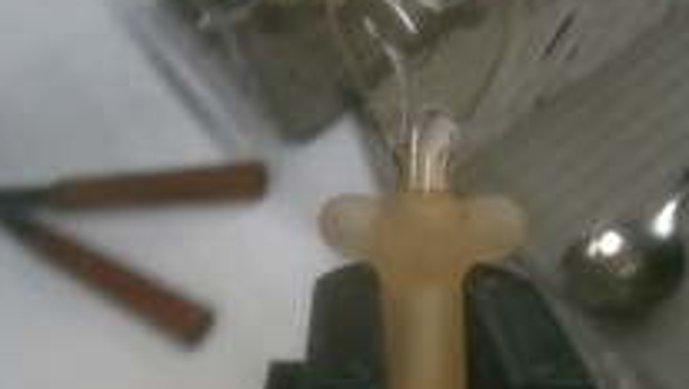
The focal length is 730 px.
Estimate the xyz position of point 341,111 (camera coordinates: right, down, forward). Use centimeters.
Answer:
(-0.1, -3.4, 31.2)

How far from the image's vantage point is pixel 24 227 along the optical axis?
1.024 ft

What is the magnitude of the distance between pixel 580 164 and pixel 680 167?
0.114 feet

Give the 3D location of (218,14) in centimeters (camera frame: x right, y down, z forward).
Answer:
(-4.5, -6.3, 26.6)

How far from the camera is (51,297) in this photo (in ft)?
0.964

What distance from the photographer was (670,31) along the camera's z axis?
301 millimetres

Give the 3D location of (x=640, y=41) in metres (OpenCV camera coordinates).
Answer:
(0.121, -0.062, 0.300)

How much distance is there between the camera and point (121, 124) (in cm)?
34.6

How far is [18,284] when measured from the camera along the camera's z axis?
0.302 m

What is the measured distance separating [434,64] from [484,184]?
0.616ft

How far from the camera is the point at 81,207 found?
1.048 ft

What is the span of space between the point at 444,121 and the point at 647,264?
0.551 ft

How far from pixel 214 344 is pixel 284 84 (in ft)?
0.339

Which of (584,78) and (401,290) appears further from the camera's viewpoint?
(584,78)

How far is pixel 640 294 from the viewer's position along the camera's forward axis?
0.763ft

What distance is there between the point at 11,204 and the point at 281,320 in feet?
0.471

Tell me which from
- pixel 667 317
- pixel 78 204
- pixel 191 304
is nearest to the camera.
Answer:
pixel 667 317

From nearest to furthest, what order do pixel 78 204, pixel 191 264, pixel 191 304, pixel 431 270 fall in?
pixel 431 270, pixel 191 304, pixel 191 264, pixel 78 204

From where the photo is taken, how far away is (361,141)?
0.307 meters

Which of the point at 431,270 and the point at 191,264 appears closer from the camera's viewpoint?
the point at 431,270

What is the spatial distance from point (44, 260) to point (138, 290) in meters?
0.057

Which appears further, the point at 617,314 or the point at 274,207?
the point at 274,207

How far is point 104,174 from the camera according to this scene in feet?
1.080
